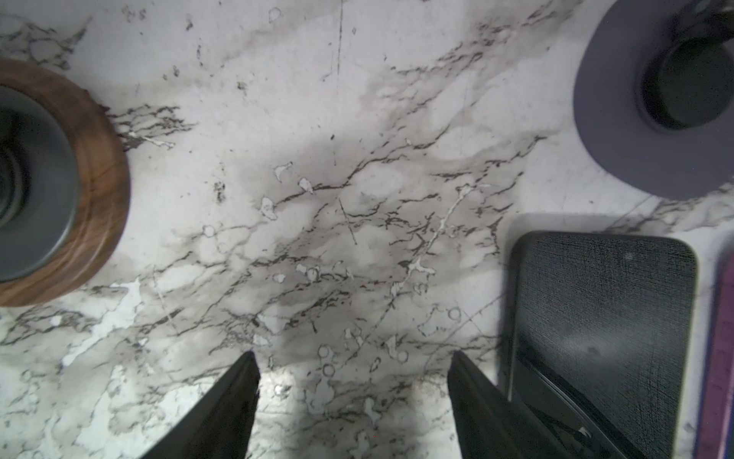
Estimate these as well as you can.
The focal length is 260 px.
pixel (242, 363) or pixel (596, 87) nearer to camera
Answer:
pixel (242, 363)
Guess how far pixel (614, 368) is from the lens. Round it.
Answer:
approx. 4 in
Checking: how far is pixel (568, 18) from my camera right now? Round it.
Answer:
approx. 4 in
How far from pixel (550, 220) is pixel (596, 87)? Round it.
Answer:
approx. 2 in
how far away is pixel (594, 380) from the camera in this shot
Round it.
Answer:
approx. 4 in
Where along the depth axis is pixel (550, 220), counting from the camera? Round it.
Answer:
approx. 4 in
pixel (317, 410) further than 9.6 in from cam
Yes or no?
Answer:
no
